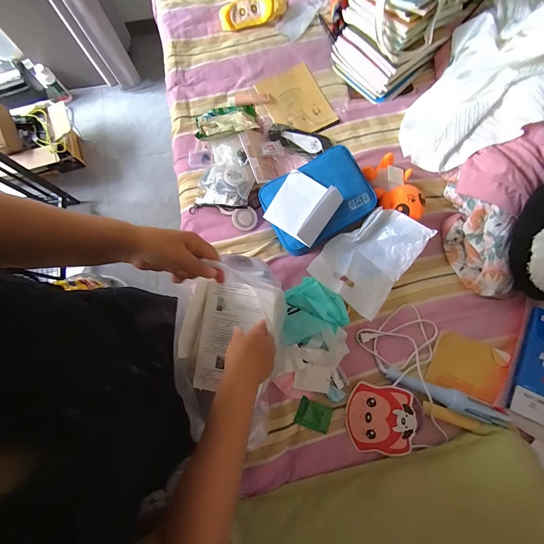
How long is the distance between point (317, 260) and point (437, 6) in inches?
30.23

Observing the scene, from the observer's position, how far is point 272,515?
1.976 ft

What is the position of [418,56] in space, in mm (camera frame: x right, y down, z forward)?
(408, -601, 752)

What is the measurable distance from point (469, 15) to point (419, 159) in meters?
0.559

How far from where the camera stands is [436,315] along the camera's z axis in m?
0.706

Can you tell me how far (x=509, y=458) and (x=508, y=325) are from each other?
31.0 centimetres

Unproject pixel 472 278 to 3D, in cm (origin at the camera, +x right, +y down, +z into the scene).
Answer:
(53.1, 1.8, 71.3)

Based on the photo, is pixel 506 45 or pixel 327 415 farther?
pixel 506 45

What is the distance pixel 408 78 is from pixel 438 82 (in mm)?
104

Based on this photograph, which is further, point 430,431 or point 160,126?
point 160,126

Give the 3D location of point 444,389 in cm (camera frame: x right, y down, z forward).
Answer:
(42.2, 28.7, 65.7)

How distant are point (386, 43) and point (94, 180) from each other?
4.251 ft

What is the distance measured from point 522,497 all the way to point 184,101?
4.189 ft

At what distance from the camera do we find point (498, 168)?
0.670 meters

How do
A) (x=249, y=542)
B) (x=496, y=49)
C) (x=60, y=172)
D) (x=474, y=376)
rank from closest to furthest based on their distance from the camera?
(x=249, y=542)
(x=474, y=376)
(x=496, y=49)
(x=60, y=172)

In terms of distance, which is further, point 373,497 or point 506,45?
point 506,45

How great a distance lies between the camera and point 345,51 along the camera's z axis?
0.792 metres

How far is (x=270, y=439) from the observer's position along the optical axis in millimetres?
647

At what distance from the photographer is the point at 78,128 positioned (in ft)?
4.326

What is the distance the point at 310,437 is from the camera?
2.160ft

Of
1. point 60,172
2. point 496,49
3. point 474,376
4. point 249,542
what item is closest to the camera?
point 249,542

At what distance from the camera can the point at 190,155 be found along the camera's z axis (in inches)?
30.23

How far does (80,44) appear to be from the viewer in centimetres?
116.7
